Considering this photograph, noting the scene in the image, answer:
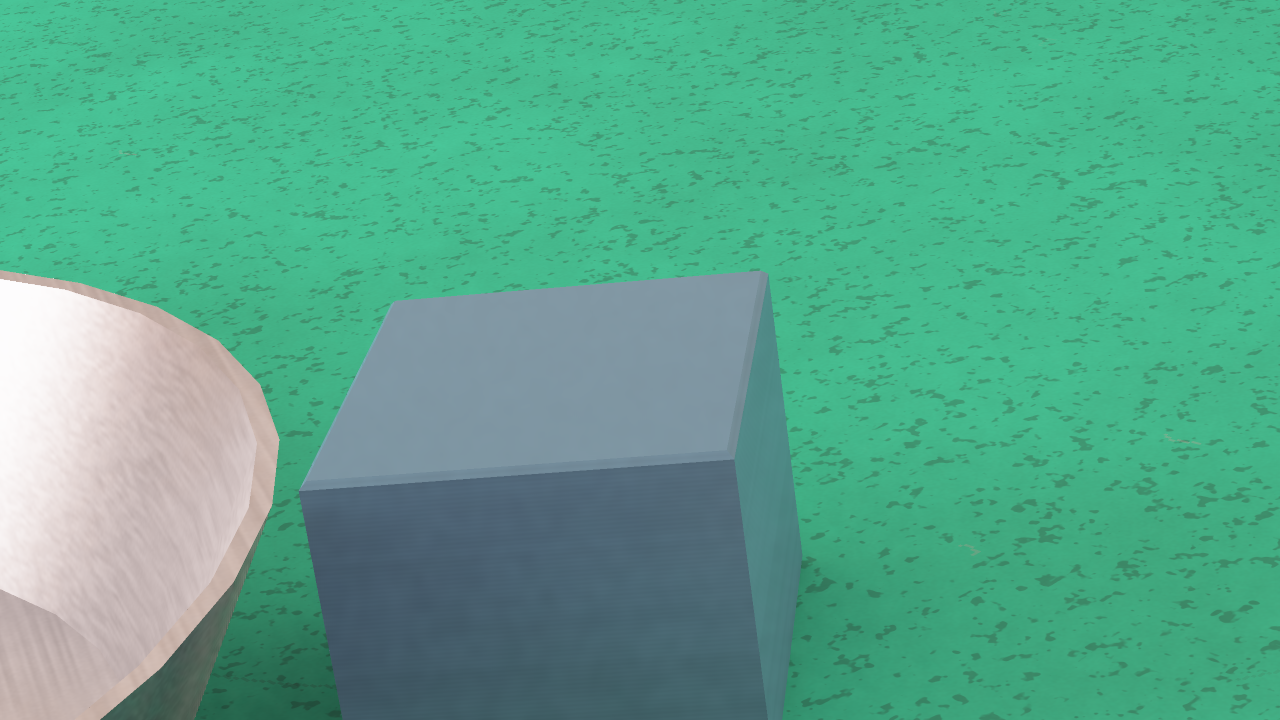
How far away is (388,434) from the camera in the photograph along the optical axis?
37.7 cm

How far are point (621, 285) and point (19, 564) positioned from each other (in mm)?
107

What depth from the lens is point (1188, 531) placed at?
1.396 ft

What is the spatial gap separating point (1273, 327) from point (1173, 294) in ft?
0.079

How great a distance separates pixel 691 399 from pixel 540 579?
0.031 meters

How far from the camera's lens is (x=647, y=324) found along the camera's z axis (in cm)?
40.1

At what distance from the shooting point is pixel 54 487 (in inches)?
17.49

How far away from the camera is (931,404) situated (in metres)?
0.480

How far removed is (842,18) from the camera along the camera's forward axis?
697 millimetres

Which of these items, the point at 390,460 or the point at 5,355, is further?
the point at 5,355

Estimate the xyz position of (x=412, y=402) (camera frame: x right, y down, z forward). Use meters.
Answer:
(-0.030, 0.006, 0.386)

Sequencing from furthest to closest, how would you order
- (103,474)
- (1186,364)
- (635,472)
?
(1186,364), (103,474), (635,472)

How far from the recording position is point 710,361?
385 mm

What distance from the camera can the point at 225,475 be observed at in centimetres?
39.5

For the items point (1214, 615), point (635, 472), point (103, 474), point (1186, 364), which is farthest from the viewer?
point (1186, 364)

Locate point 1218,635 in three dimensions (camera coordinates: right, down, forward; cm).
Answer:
(7.9, 3.8, 39.6)

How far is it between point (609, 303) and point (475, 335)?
2.0cm

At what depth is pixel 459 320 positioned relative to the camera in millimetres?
412

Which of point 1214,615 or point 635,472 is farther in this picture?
point 1214,615

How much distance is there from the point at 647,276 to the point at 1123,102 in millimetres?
123

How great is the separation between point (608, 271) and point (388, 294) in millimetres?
43

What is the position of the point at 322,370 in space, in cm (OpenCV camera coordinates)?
(-5.8, 0.2, 52.9)
